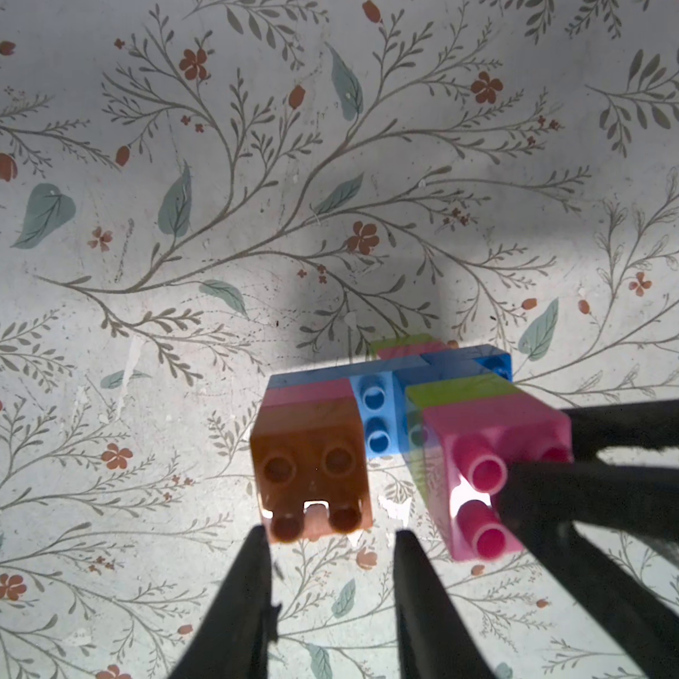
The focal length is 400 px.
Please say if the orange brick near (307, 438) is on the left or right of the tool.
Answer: left
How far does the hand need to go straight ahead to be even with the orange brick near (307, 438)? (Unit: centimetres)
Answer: 2.0 cm
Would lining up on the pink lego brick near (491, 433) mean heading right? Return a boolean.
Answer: true
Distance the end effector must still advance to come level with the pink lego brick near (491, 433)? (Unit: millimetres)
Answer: 11 mm
